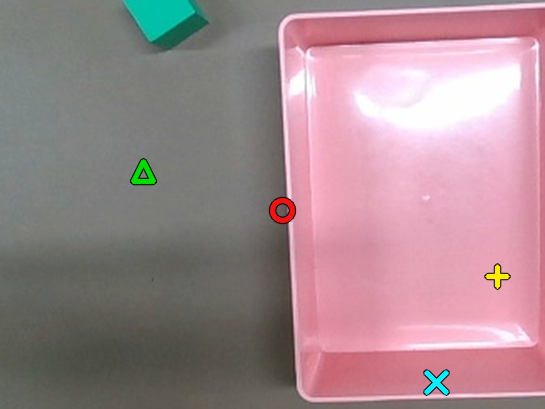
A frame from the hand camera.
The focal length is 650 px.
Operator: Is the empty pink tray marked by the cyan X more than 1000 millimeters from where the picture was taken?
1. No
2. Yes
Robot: 1
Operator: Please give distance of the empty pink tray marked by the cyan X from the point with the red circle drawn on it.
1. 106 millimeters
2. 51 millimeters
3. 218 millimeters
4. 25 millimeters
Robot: 3
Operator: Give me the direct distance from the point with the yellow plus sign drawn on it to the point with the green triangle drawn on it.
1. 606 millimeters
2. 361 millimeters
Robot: 2
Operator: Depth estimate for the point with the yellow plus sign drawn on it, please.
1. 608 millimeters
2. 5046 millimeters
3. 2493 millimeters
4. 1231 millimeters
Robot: 1
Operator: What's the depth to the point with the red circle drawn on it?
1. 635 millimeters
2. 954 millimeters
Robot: 1
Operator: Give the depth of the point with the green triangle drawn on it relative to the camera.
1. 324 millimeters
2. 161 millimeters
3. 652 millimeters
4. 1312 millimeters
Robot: 3
